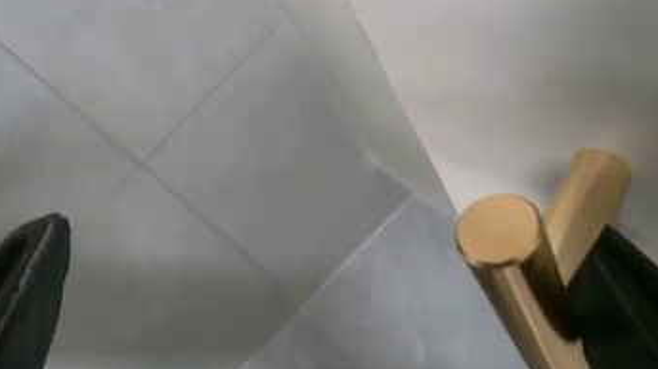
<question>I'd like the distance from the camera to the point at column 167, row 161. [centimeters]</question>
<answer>Approx. 65.3 cm.</answer>
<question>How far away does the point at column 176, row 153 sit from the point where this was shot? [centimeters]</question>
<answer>Approx. 65.3 cm.</answer>
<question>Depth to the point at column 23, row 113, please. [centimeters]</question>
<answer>Approx. 54.3 cm.</answer>
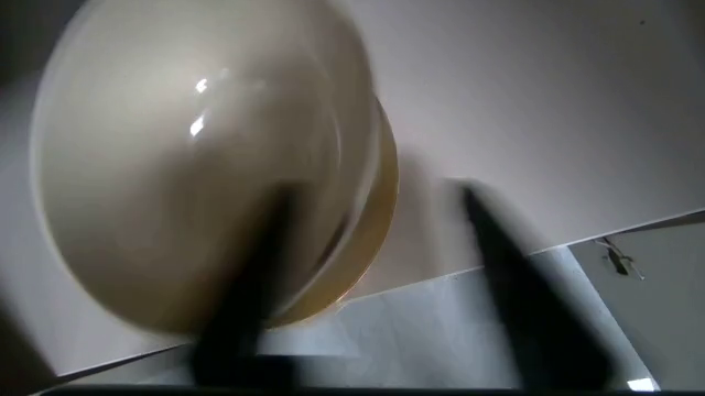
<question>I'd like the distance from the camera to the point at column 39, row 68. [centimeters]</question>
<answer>Approx. 24.6 cm.</answer>
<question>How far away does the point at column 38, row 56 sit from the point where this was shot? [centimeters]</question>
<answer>Approx. 25.0 cm.</answer>
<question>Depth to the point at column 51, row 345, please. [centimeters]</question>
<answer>Approx. 20.5 cm.</answer>
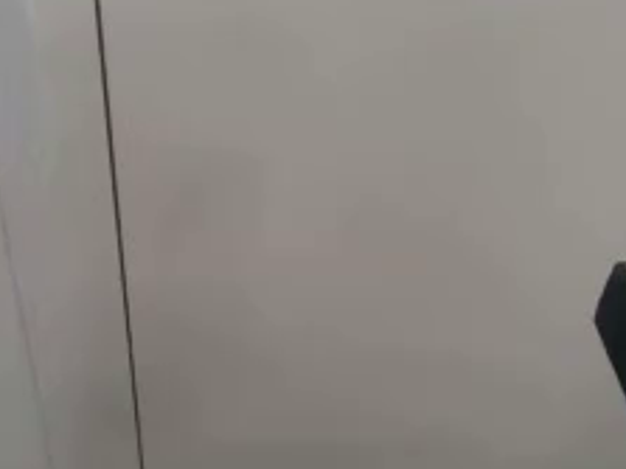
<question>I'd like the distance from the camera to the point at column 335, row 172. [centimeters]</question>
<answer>Approx. 44.5 cm.</answer>
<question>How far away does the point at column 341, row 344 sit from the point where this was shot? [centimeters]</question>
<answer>Approx. 52.1 cm.</answer>
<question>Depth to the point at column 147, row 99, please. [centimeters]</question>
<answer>Approx. 40.6 cm.</answer>
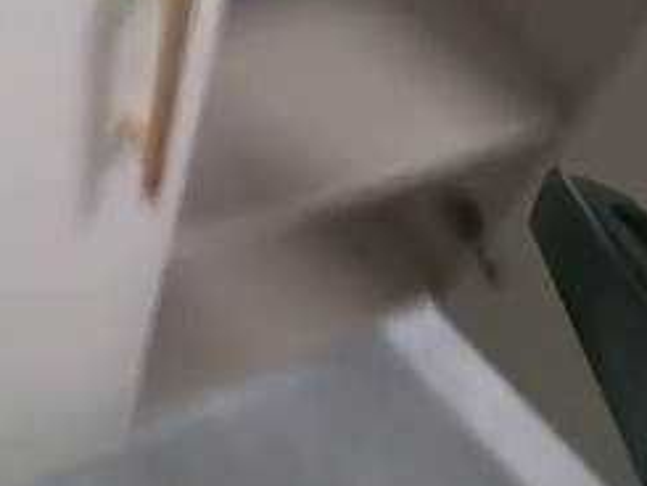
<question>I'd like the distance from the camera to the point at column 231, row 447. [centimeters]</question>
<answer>Approx. 84.4 cm.</answer>
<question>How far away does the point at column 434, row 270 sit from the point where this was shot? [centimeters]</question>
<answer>Approx. 87.6 cm.</answer>
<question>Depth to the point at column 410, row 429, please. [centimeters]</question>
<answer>Approx. 91.1 cm.</answer>
